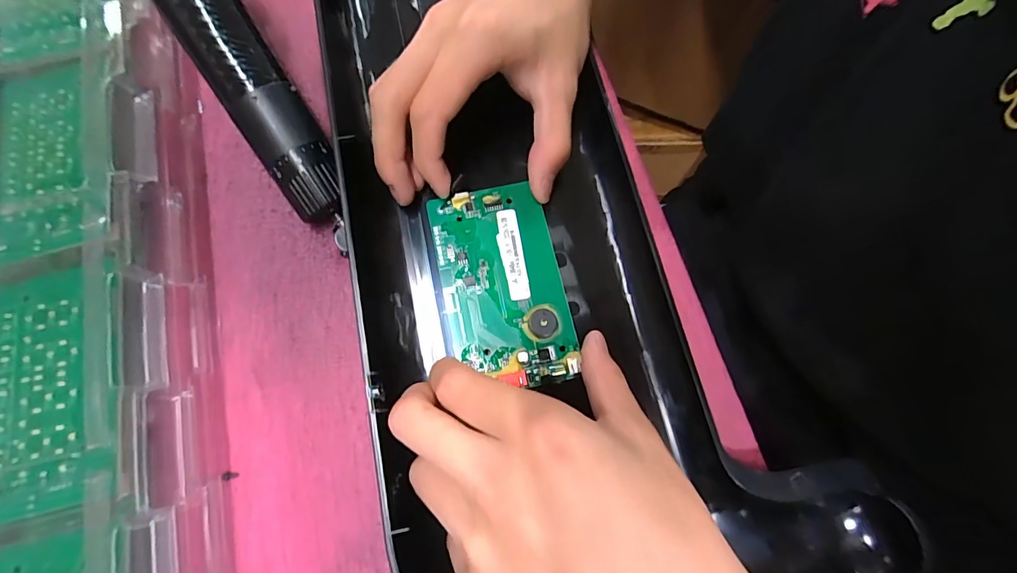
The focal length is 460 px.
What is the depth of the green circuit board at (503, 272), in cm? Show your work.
Edge pixels: (489, 188), (522, 387)
Real size: about 10.2 cm
Size in the image = sqrt((522 - 489)^2 + (387 - 188)^2) = 202 px
Distance from the camera = focal length * real size / size in the image = 460 * 10.2 / 202 = 23.2 cm
